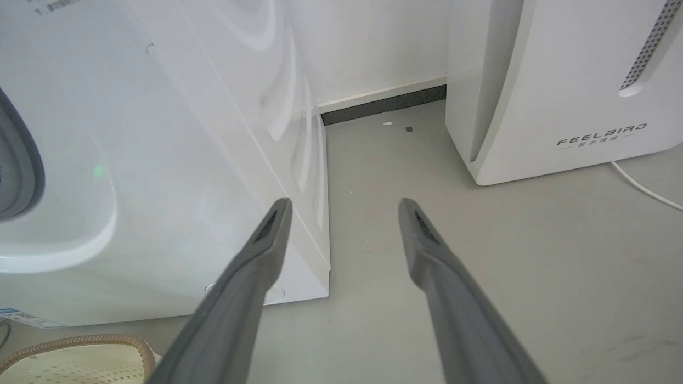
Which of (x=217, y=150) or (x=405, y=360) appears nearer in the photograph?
(x=217, y=150)

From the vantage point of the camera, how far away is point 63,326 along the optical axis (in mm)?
502

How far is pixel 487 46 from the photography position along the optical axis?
0.353 meters

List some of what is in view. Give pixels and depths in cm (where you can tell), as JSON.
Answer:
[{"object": "white cord", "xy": [670, 203]}, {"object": "white FEELBIRD appliance", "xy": [565, 78], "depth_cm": 33.8}, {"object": "washing machine", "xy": [128, 134], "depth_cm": 18.3}]

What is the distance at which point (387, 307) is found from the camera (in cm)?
43.3

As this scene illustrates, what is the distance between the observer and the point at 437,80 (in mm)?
698

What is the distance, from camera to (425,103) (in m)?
0.755

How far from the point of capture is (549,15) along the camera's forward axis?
0.914 ft

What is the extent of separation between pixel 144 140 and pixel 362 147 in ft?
1.835

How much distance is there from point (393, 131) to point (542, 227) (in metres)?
0.400

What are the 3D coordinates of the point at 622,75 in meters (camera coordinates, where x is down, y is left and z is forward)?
(-0.153, -0.368, 0.334)

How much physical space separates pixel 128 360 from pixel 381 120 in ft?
2.364

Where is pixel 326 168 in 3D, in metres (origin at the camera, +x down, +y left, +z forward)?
(-0.058, 0.036, 0.675)

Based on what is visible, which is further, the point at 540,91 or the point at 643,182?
the point at 643,182

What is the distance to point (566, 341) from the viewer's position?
1.136 ft

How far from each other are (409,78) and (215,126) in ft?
2.049

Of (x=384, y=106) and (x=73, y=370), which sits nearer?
(x=73, y=370)

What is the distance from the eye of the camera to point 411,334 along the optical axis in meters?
0.400
